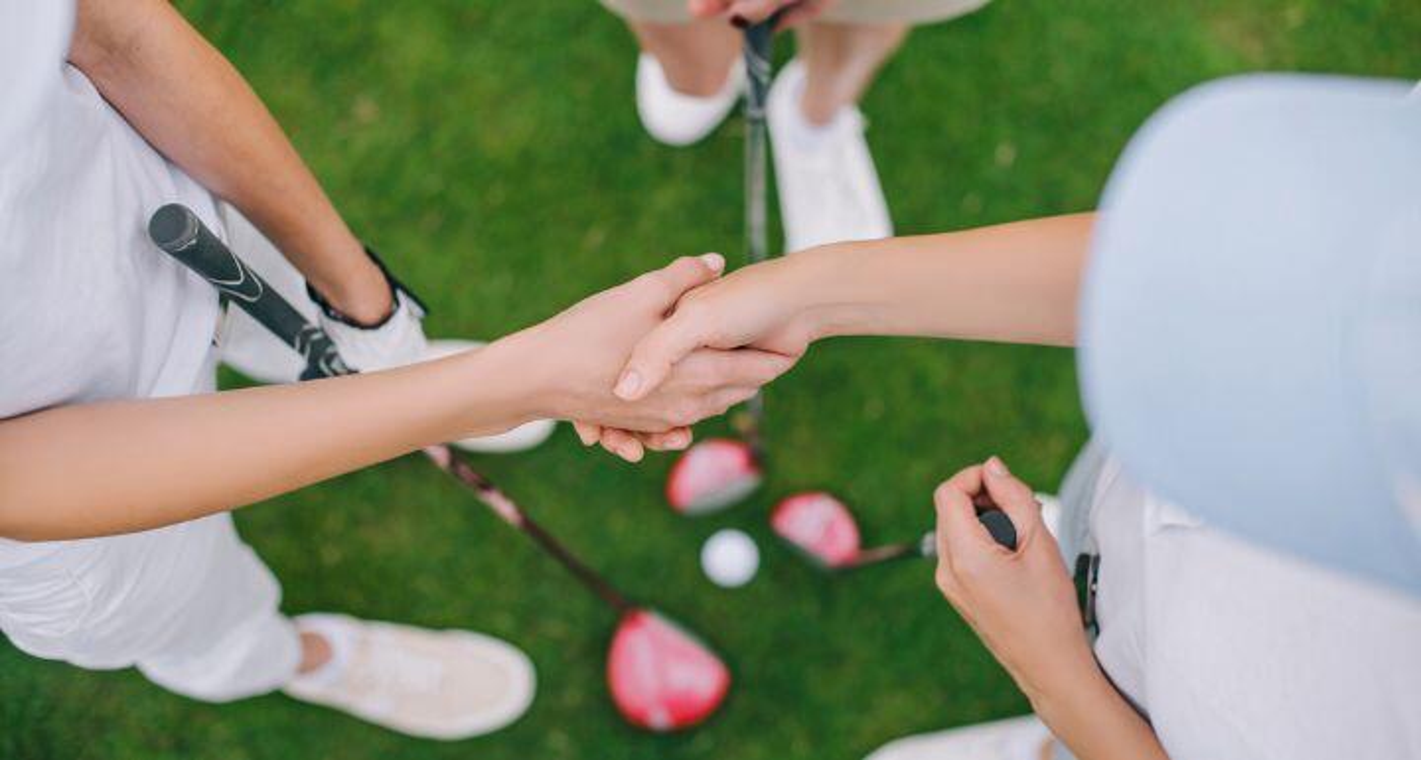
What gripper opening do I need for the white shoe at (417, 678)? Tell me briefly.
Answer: Something like 0.09 m.
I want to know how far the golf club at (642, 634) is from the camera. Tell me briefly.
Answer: Somewhere near 1.20 m.
